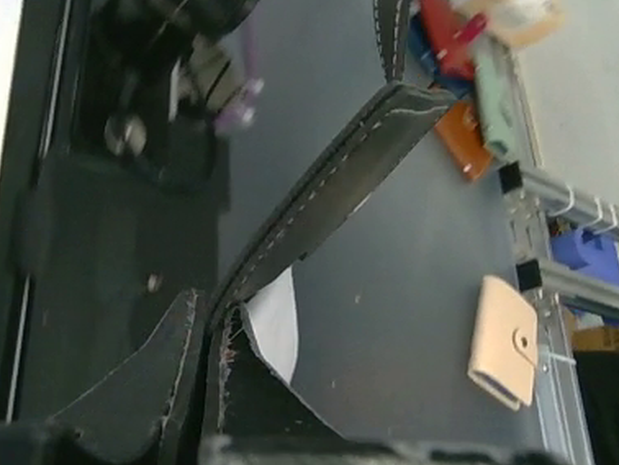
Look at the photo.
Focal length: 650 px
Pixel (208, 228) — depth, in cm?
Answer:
46.0 centimeters
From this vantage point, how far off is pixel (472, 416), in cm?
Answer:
58.5 centimeters
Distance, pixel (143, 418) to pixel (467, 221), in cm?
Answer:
63.6 centimeters
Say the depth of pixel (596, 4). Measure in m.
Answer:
2.514 meters
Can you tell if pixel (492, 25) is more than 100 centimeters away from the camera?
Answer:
no
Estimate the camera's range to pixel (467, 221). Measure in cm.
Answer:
68.6 centimeters
